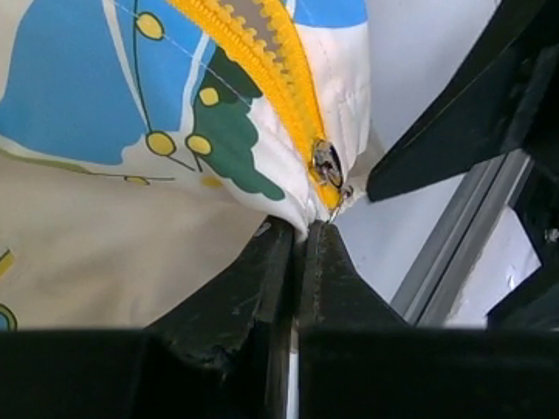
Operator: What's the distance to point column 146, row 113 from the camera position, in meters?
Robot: 0.148m
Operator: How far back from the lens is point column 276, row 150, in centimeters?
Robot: 13.9cm
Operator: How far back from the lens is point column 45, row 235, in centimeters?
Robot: 22.0cm
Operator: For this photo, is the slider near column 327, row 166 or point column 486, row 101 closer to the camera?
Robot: the slider near column 327, row 166
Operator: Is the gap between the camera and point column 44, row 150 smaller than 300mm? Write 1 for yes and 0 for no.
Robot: 1
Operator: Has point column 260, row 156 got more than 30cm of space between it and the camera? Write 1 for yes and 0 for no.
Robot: 0
